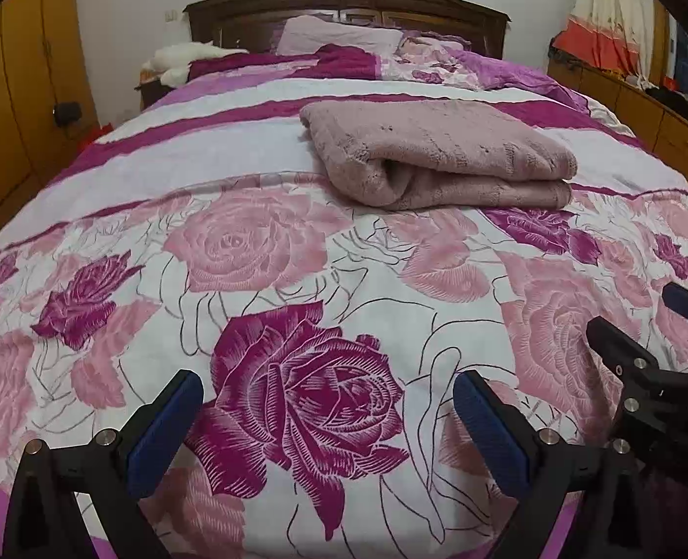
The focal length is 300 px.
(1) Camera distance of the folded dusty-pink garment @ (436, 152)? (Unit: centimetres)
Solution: 18.9 cm
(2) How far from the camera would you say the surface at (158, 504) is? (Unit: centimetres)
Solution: 7.6 cm
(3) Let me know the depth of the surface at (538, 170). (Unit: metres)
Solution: 0.204 m
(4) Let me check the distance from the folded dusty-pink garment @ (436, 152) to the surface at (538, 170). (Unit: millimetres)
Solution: 101 mm
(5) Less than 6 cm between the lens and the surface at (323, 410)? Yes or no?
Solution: No
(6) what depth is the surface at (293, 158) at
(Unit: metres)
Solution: 0.274 m
